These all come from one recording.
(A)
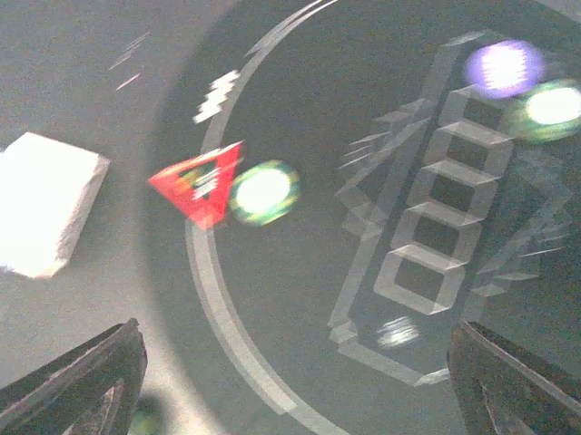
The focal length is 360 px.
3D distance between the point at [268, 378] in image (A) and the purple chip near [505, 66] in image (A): 0.302 m
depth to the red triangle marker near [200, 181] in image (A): 0.270 m
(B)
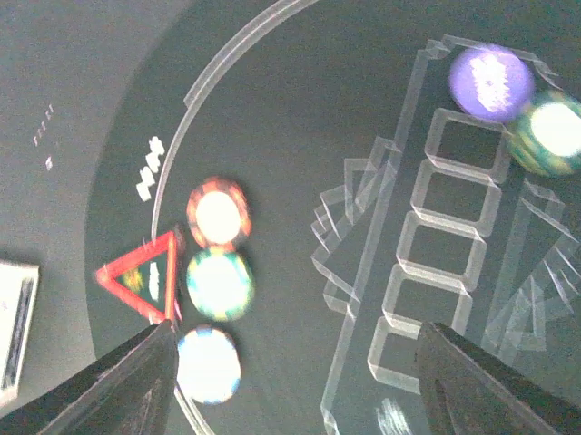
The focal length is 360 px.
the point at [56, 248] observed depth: 0.254 m
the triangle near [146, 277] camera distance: 0.234 m
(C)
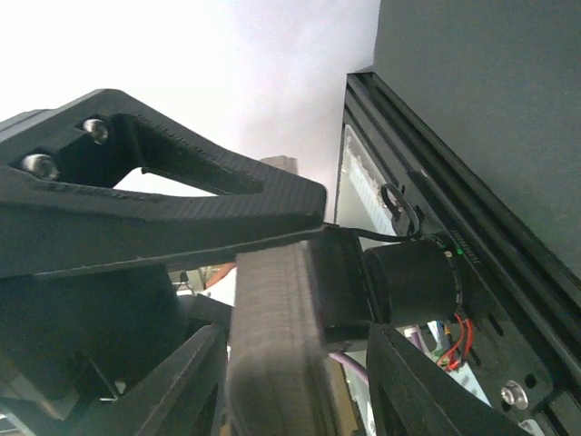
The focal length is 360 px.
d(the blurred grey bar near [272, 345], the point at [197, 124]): 0.483 m
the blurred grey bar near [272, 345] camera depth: 0.070 m
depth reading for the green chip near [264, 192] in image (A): 0.261 m
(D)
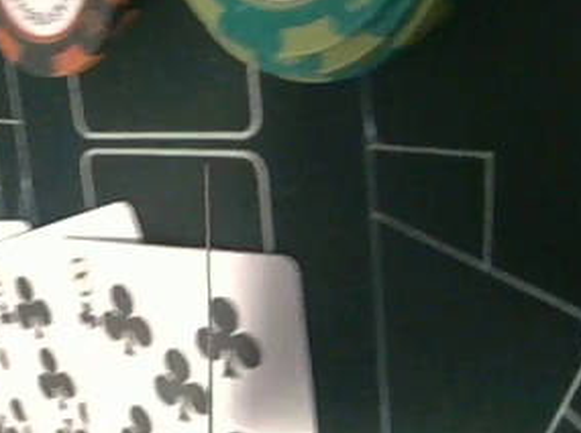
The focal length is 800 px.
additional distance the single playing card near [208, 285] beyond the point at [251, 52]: 0.038 m
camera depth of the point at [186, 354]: 0.152 m
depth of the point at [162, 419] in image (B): 0.086 m
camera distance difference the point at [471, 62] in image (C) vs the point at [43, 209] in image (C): 0.156 m
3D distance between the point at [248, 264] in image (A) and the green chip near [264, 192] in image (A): 0.055 m
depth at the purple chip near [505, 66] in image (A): 0.280 m
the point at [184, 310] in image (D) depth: 0.150 m
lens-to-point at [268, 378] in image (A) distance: 0.252 m
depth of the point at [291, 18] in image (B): 0.245 m
